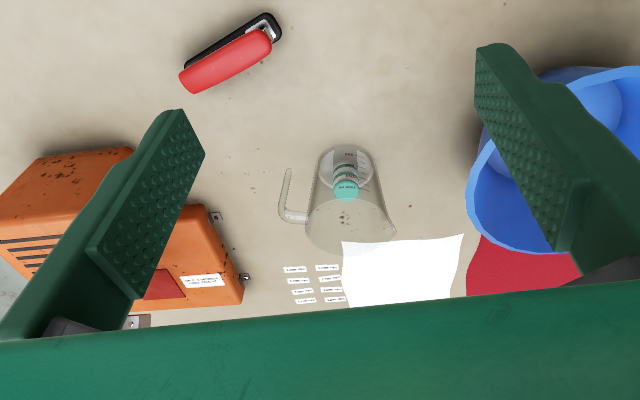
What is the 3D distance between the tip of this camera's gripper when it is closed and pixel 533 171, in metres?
0.075

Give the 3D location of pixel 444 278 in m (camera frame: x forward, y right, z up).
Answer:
(0.842, 0.272, -0.172)

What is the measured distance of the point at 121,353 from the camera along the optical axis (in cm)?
5.3

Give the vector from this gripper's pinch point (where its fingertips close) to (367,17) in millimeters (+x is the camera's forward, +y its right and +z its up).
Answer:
(349, 58, 198)

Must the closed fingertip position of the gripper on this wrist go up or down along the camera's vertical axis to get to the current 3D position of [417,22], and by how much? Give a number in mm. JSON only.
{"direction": "up", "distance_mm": 193}

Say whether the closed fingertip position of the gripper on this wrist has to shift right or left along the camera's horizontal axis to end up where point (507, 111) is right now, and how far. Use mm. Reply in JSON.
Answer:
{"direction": "right", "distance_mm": 49}

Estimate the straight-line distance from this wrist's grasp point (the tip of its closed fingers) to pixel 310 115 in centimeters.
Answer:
45.5

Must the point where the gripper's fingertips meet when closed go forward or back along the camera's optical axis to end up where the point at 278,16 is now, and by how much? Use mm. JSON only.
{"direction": "forward", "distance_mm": 351}

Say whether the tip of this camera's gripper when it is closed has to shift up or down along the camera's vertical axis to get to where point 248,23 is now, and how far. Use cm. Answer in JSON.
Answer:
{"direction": "up", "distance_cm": 19.2}

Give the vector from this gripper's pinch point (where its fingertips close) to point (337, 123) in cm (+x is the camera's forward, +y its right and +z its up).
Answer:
(45.2, 2.5, 8.4)

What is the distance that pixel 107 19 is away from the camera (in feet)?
1.650

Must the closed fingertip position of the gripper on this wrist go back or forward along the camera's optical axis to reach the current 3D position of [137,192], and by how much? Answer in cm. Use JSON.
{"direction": "back", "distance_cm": 3.1}

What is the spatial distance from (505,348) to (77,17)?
0.624 m

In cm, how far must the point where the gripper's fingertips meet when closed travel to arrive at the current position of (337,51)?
41.4

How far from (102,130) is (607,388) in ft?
2.308

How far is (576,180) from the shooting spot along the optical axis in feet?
0.244

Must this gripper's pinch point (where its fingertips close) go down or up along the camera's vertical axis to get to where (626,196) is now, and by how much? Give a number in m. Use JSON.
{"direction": "down", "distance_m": 0.034}

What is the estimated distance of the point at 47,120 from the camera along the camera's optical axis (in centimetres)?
60.8

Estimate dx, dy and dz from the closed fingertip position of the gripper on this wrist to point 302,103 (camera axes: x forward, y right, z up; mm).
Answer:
(432, -28, 110)

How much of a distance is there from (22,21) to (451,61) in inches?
22.59
